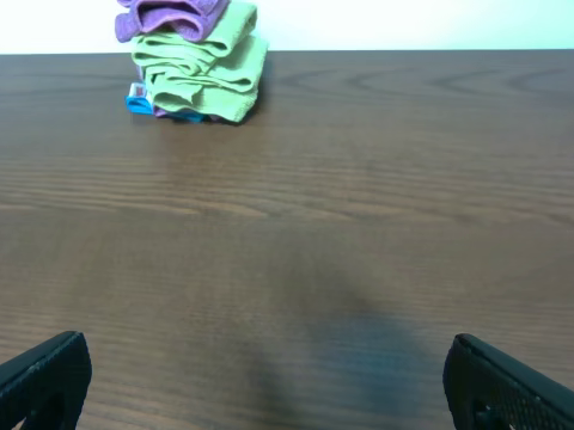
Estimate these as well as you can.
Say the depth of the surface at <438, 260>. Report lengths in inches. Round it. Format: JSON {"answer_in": 12}
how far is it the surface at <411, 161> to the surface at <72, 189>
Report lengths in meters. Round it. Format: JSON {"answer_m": 0.34}
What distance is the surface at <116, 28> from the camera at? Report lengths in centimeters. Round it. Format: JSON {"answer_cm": 41}
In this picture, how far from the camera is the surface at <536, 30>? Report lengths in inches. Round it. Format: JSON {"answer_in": 23}
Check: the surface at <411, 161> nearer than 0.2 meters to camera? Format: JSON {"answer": false}
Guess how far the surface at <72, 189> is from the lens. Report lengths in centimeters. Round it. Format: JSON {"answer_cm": 37}
